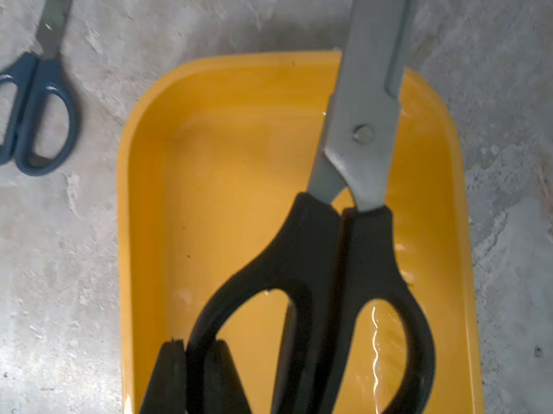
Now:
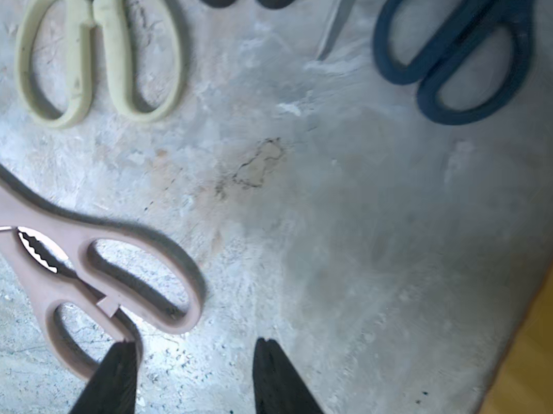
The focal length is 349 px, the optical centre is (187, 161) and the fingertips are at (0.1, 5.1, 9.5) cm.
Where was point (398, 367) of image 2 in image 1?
[103, 351]
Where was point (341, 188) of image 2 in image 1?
[6, 250]
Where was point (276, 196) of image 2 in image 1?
out of view
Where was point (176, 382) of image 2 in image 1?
out of view
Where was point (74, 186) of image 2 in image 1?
out of view
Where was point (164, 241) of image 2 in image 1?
out of view
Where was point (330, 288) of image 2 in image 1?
[31, 324]
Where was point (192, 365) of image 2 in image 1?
out of view
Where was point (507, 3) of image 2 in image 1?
[41, 79]
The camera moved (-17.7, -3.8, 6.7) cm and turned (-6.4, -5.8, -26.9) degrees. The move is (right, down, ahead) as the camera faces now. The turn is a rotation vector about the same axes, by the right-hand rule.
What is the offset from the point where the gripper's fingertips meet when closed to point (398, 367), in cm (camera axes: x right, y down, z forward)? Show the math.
In image 1: (103, 351)
Lens distortion: small
Without the rotation = (103, 351) rotated by (6.4, 5.8, 26.9) degrees = (79, 254)
Shift in x = 79 - 398 = -319 px
Pixels from centre = 79 - 187 = -108 px
Depth = (focal length × move right - pixels from centre × move ahead) / shift = (349 × (-17.7) - (-108) × 6.7) / (-319) = (-6177.3 - (-723.6)) / (-319) = -5453.7 / (-319) = 17.1 cm
Right of the camera ≈ 10.3 cm
Down from the camera ≈ 9.5 cm
Offset = (right, down, depth) - fingertips = (10.3, 9.5, 17.1) - (0.1, 5.1, 9.5) = (10.2, 4.4, 7.6) cm
Between the fingers? no
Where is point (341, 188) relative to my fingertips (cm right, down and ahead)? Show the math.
In image 1: (6, 250)
Lens distortion: small
Without the rotation = (6, 250) rotated by (6.4, 5.8, 26.9) degrees = (39, 130)
Shift in x = 39 - 341 = -302 px
Pixels from centre = 39 - 187 = -148 px
Depth = (focal length × move right - pixels from centre × move ahead) / shift = (349 × (-17.7) - (-148) × 6.7) / (-302) = (-6177.3 - (-991.6)) / (-302) = -5185.7 / (-302) = 17.2 cm
Right of the camera = (x - centre x) × depth / focal length = (341 - 187) × 17.2 / 349 = 7.6 cm
Down from the camera = (y - centre y) × depth / focal length = (188 - 161) × 17.2 / 349 = 1.3 cm
Offset = (right, down, depth) - fingertips = (7.6, 1.3, 17.2) - (0.1, 5.1, 9.5) = (7.5, -3.8, 7.7) cm
Between the fingers? no
